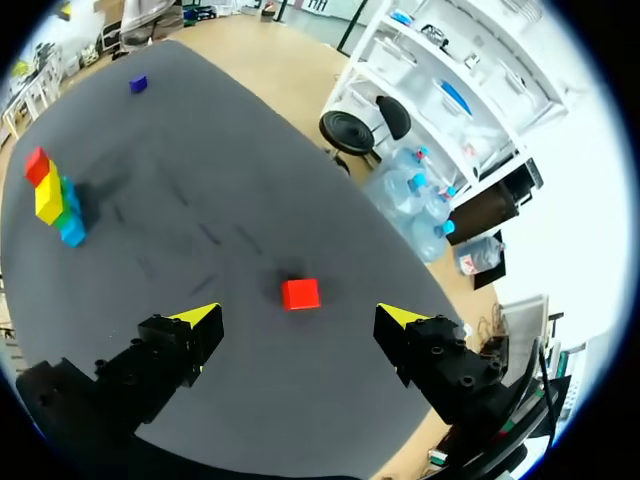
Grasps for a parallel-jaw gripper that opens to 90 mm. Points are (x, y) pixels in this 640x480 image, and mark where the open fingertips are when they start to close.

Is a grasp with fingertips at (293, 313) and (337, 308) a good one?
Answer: No

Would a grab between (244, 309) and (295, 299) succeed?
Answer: No

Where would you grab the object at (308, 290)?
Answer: [[274, 298], [320, 292]]

